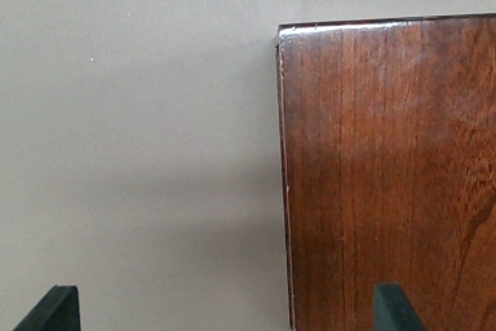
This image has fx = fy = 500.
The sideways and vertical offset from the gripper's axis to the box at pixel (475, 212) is 6.4 in to the right and 0.9 in down.
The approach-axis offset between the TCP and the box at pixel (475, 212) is 7.3 in.
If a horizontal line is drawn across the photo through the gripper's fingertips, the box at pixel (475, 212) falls above it.
